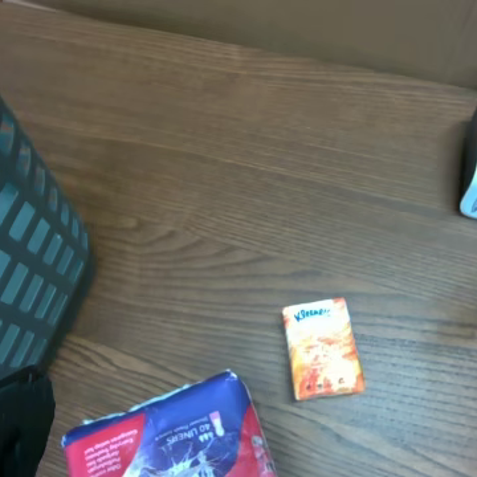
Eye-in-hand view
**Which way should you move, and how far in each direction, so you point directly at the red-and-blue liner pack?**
5.3 cm left and 17.7 cm down to line up with the red-and-blue liner pack.

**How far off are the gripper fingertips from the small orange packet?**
Something like 25.4 cm.

